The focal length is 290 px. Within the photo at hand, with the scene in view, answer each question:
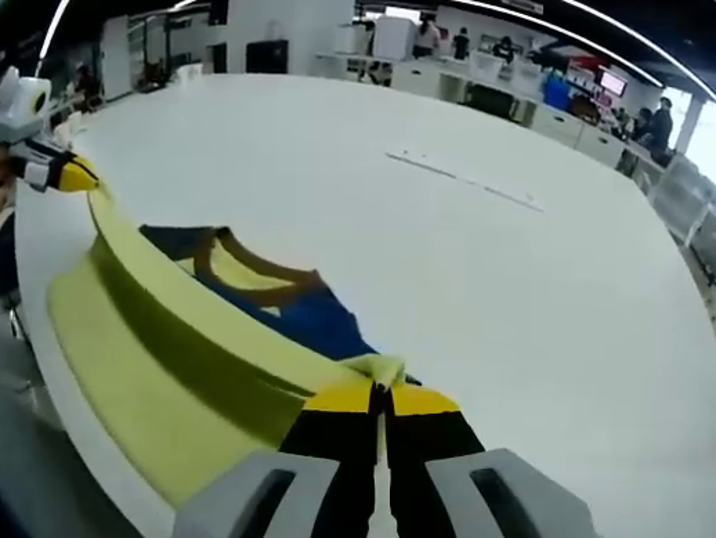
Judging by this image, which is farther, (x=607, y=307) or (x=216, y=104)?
(x=216, y=104)

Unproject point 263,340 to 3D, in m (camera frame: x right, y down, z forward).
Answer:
(-0.052, 0.039, 0.151)

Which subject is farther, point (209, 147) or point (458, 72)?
point (458, 72)

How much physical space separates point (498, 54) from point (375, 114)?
543.9 cm

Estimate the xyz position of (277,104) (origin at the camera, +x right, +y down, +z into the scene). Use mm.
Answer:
(-227, -437, 679)

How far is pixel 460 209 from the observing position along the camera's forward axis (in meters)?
0.37

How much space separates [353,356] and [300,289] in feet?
0.25

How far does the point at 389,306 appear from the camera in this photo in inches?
9.91

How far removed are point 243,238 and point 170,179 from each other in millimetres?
230

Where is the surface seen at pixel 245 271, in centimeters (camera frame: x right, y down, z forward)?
(-10.7, 0.3, 26.4)

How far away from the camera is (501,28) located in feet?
12.29

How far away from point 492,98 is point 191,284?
3.29 meters

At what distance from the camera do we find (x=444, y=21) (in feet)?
13.61

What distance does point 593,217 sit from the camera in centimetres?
40.5

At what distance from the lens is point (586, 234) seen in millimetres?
362

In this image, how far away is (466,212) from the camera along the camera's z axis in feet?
1.21

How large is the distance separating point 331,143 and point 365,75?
133.85 inches

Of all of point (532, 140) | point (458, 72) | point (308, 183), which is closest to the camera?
point (308, 183)

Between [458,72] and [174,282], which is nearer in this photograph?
[174,282]

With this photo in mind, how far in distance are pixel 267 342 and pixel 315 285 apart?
10.9 cm

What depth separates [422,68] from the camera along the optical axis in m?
1.84

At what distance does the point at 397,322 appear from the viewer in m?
0.24

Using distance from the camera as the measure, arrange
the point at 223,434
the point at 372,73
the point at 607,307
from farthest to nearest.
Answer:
1. the point at 372,73
2. the point at 607,307
3. the point at 223,434
